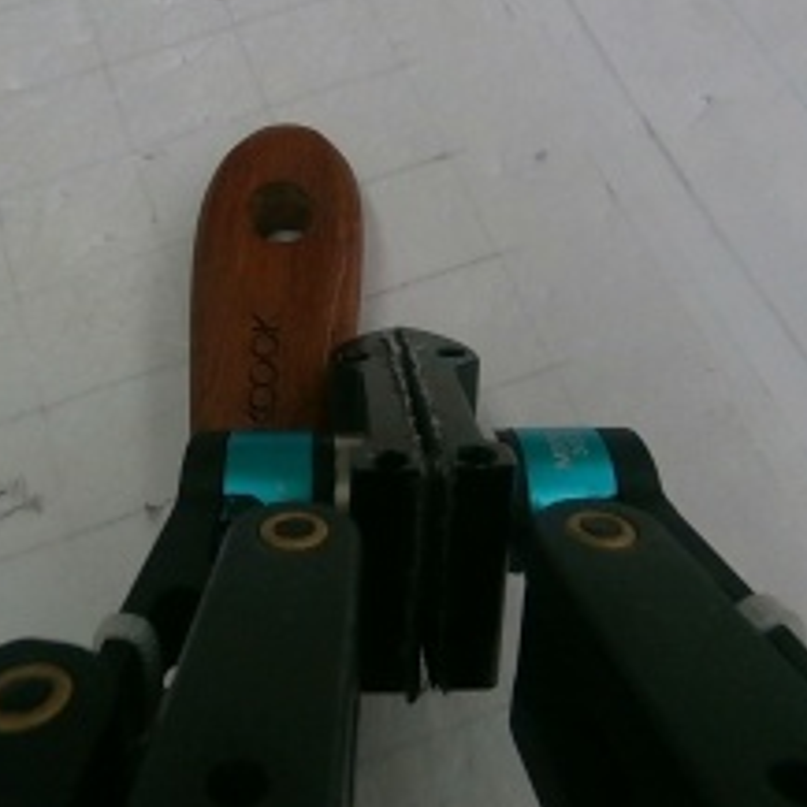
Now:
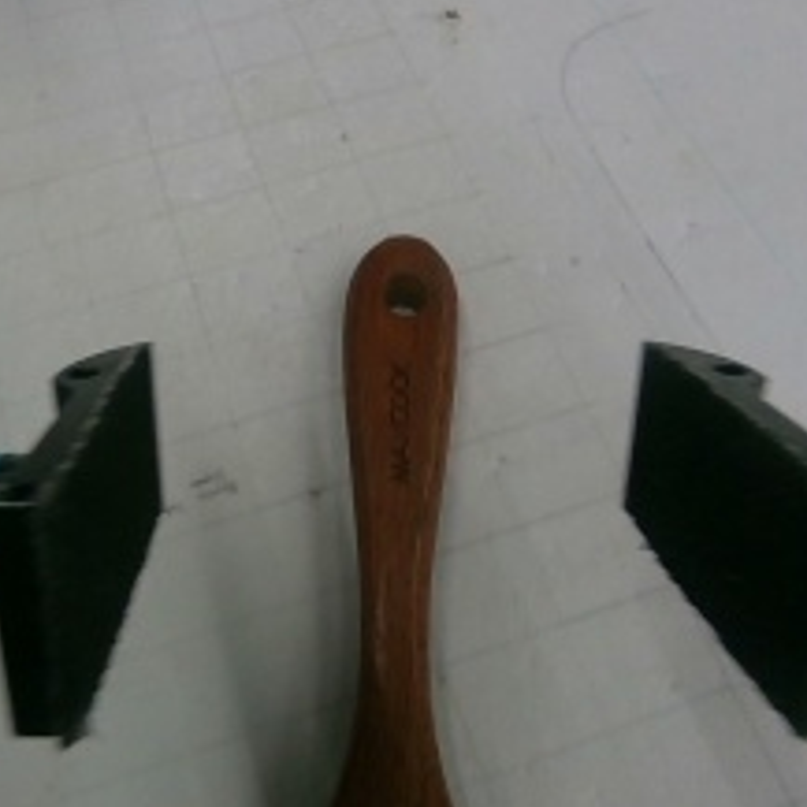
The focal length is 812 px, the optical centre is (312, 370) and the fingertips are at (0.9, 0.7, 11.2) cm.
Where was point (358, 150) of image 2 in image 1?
[239, 11]
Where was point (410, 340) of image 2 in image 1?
[284, 278]
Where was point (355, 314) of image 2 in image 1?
[206, 243]
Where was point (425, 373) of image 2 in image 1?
[304, 328]
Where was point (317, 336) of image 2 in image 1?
[167, 277]
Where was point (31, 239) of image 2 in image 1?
out of view
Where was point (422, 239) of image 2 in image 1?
[310, 130]
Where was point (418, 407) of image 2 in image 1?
[290, 380]
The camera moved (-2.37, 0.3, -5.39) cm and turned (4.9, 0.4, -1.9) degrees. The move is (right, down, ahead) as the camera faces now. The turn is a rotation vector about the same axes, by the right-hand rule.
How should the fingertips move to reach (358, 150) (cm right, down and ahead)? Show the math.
Same point in image 1: (239, 11)
Lens distortion: small
With the camera's turn undone = (239, 11) rotated by (-4.9, -0.4, 1.9) degrees = (246, 89)
Parallax in x = 246 - 358 = -112 px
Pixels from centre = 246 - 312 = -66 px
Depth = (focal length * move right - pixels from centre * move ahead) / parallax = (812 * (-2.37) - (-66) * (-5.39)) / (-112) = (-1924.44 - 355.74) / (-112) = -2280.18 / (-112) = 20.4 cm
Right of the camera = (x - centre x) * depth / focal length = (358 - 312) * 20.4 / 812 = 1.2 cm
Down from the camera = (y - centre y) * depth / focal length = (150 - 370) * 20.4 / 812 = -5.5 cm
Offset = (right, down, depth) - fingertips = (1.2, -5.5, 20.4) - (0.9, 0.7, 11.2) = (0.3, -6.2, 9.2) cm
Between the fingers? no
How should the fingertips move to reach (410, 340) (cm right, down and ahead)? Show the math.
Same point in image 1: (284, 278)
Lens distortion: small
With the camera's turn undone = (284, 278) rotated by (-4.9, -0.4, 1.9) degrees = (280, 347)
Parallax in x = 280 - 410 = -130 px
Pixels from centre = 280 - 312 = -32 px
Depth = (focal length * move right - pixels from centre * move ahead) / parallax = (812 * (-2.37) - (-32) * (-5.39)) / (-130) = (-1924.44 - 172.48) / (-130) = -2096.92 / (-130) = 16.1 cm
Right of the camera = (x - centre x) * depth / focal length = (410 - 312) * 16.1 / 812 = 1.9 cm
Down from the camera = (y - centre y) * depth / focal length = (340 - 370) * 16.1 / 812 = -0.6 cm
Offset = (right, down, depth) - fingertips = (1.9, -0.6, 16.1) - (0.9, 0.7, 11.2) = (1.0, -1.3, 4.9) cm
Between the fingers? no
